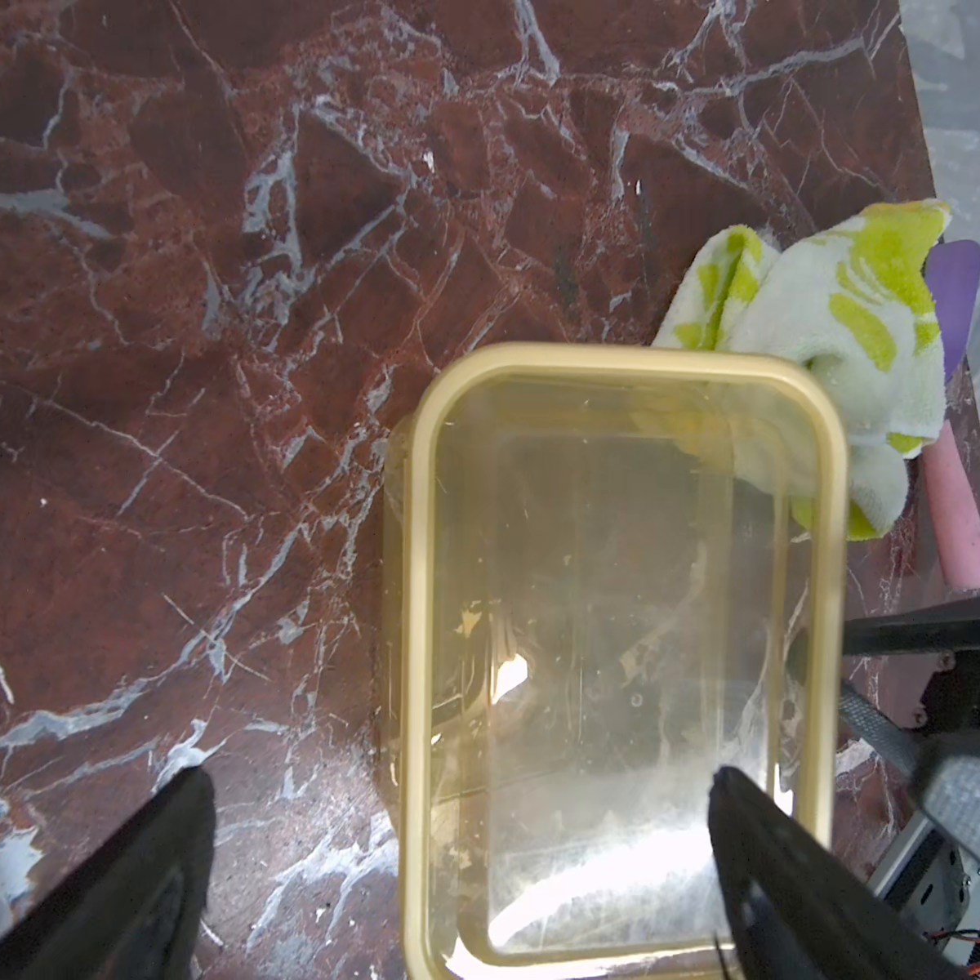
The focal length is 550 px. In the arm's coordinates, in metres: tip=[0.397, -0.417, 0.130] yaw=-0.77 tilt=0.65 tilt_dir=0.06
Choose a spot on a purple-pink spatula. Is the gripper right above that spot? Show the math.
Purple-pink spatula: pixel (955, 509)
Going straight down, the gripper lands at: (324, 637)
Error right in the image ≈ 0.382 m
Error up in the image ≈ 0.034 m
Image right, in the arm's axes = (cos(yaw), sin(yaw)) = (cos(-0.77), sin(-0.77)) = (0.718, -0.696)
Image up, in the arm's axes = (-sin(yaw), cos(yaw)) = (0.696, 0.718)
Move = error right · image right + error up · image up = 0.382 · (0.718, -0.696) + 0.034 · (0.696, 0.718) = (0.298, -0.241) m
Goal = tip + move = (0.397, -0.417) + (0.298, -0.241) = (0.695, -0.658) m
Length of the move = √(0.298² + (-0.241)²) = 0.383 m
Lined up (within 0.02 m)? 0.383 ≥ 0.02, so no
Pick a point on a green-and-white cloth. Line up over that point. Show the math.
Green-and-white cloth: pixel (824, 340)
Going straight down, the gripper lands at: (324, 637)
Error right in the image ≈ 0.169 m
Error up in the image ≈ 0.100 m
Image right, in the arm's axes = (cos(yaw), sin(yaw)) = (cos(-0.77), sin(-0.77)) = (0.718, -0.696)
Image up, in the arm's axes = (-sin(yaw), cos(yaw)) = (0.696, 0.718)
Move = error right · image right + error up · image up = 0.169 · (0.718, -0.696) + 0.100 · (0.696, 0.718) = (0.191, -0.046) m
Goal = tip + move = (0.397, -0.417) + (0.191, -0.046) = (0.588, -0.463) m
Length of the move = √(0.191² + (-0.046)²) = 0.196 m
Lined up to begin with (within 0.02 m)? 0.196 ≥ 0.02, so no
